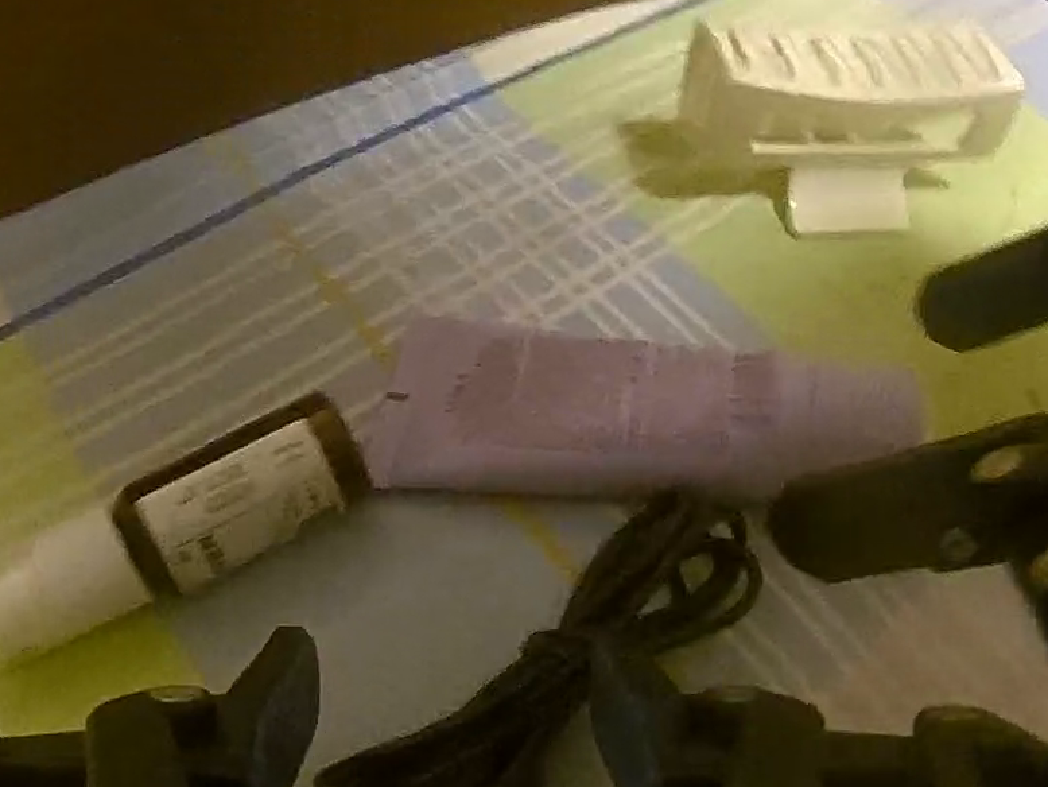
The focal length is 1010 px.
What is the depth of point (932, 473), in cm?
12.9
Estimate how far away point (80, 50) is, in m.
0.220
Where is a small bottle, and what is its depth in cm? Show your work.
Pixel: (256, 484)
Endpoints: (132, 484), (189, 593)
Size in the image = √((189 - 132)² + (593 - 484)²) = 123 px
Real size ≈ 2.3 cm
Distance = focal length · real size / size in the image = 1010 · 2.3 / 123 = 18.9 cm
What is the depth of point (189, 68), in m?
0.242
